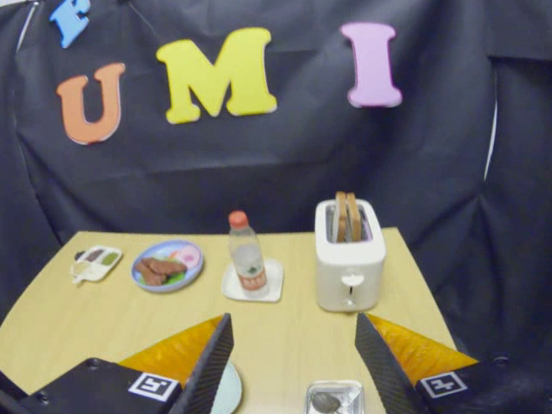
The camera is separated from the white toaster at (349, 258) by 42.3 centimeters.
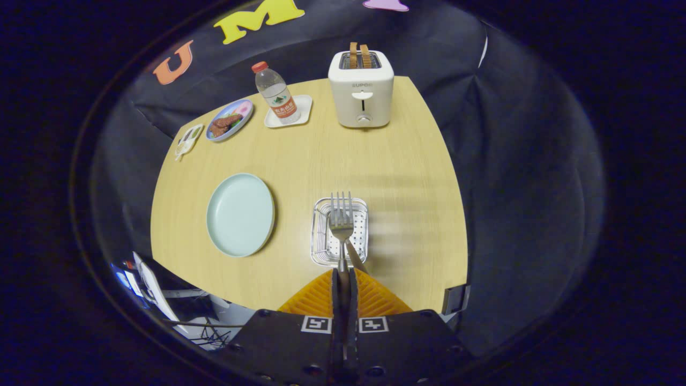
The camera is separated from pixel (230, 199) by 34.9 centimeters.
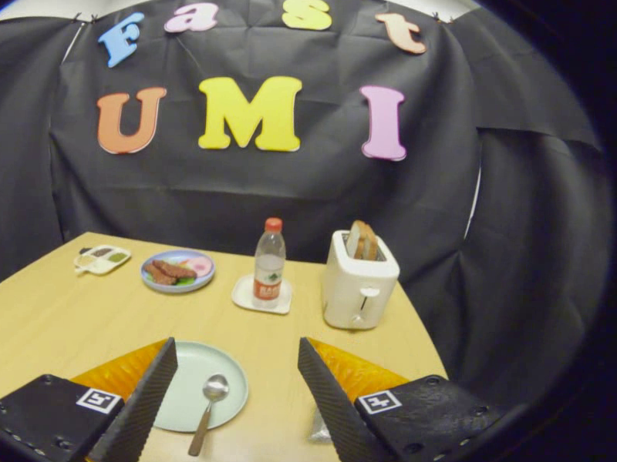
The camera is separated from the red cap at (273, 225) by 45.4 centimeters.
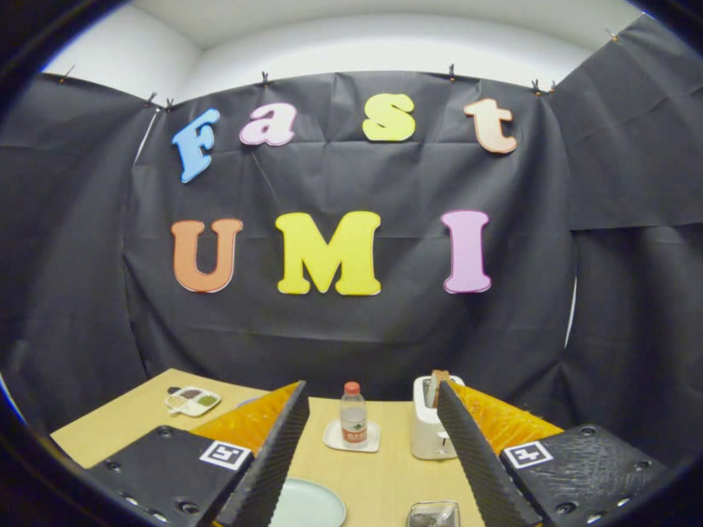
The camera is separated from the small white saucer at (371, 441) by 54.0 centimeters.
